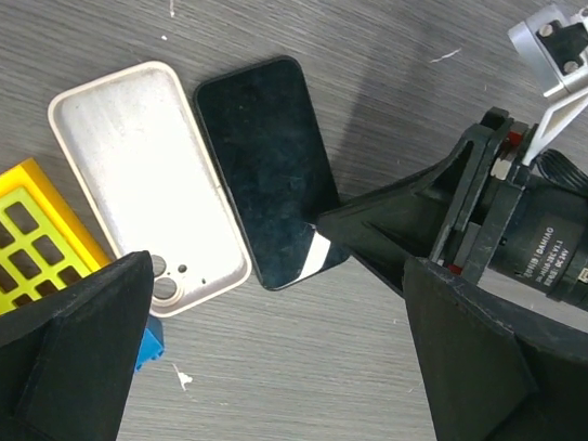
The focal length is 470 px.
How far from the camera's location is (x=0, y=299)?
0.249 metres

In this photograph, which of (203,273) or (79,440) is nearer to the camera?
(79,440)

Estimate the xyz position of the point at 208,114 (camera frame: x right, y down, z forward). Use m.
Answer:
(-0.052, -0.064, 0.280)

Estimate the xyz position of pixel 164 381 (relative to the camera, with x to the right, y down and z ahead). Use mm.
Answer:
(-92, 114, 332)

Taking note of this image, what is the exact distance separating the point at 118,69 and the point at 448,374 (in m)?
0.243

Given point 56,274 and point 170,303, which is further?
point 170,303

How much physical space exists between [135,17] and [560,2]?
0.991 feet

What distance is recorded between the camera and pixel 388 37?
1.018 feet

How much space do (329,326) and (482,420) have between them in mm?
272

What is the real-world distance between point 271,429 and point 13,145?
27.4 centimetres

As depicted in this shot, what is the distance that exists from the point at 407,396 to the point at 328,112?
0.825ft

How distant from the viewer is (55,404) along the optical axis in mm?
87

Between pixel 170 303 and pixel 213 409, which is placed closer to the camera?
pixel 170 303

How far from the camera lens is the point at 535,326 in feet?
0.288

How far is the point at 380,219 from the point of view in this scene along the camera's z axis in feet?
0.891

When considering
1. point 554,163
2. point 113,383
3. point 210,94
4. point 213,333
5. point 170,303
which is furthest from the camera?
point 213,333

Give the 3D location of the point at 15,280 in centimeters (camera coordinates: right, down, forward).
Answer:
(-15.1, 3.2, 25.0)

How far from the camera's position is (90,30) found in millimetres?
257

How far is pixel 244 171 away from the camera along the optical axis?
29.8 cm

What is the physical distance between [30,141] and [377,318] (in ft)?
0.890

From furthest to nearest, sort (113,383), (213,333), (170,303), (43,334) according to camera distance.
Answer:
(213,333)
(170,303)
(113,383)
(43,334)

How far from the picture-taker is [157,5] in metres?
0.264

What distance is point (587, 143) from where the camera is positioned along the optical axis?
1.268 ft
